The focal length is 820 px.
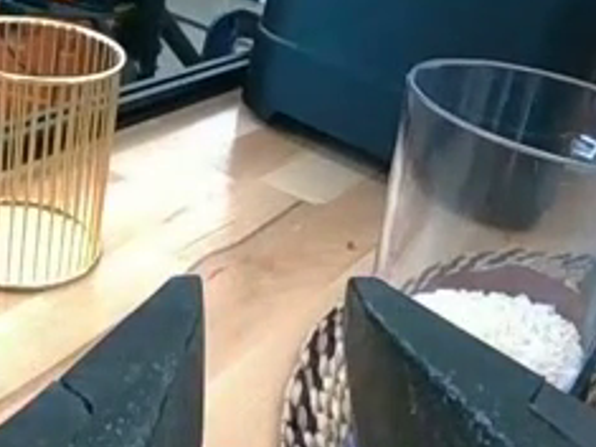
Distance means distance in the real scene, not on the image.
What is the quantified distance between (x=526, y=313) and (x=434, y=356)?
0.162 m

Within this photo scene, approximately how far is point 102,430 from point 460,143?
169 mm

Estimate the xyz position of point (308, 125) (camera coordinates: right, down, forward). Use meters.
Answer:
(0.006, -0.068, 0.569)

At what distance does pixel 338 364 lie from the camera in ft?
1.184

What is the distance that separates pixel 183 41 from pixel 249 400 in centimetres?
214.8

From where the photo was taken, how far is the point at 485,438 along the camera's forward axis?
0.225 feet

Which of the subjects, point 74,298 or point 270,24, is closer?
point 74,298

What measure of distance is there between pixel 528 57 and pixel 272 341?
0.753 feet

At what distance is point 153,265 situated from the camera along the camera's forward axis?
406 millimetres

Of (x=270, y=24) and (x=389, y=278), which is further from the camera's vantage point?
(x=270, y=24)

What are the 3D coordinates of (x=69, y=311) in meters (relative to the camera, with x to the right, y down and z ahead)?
(-0.102, 0.039, 0.359)

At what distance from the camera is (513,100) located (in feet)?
0.916

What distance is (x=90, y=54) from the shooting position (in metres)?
0.374

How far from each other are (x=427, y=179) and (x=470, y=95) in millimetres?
55

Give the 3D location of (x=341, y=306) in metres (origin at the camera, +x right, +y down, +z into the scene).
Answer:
(0.019, 0.039, 0.406)

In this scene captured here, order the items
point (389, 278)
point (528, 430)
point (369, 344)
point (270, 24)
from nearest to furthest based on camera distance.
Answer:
point (528, 430)
point (369, 344)
point (389, 278)
point (270, 24)

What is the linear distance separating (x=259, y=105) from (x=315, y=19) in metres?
0.079

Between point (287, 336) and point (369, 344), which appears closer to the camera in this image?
point (369, 344)

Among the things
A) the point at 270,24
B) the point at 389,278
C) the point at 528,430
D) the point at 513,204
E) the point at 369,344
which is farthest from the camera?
the point at 270,24

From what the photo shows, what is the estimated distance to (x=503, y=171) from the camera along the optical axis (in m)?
0.216

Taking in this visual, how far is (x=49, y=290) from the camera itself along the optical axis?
36.8 cm

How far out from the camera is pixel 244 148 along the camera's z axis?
54.7cm

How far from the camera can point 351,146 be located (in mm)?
586
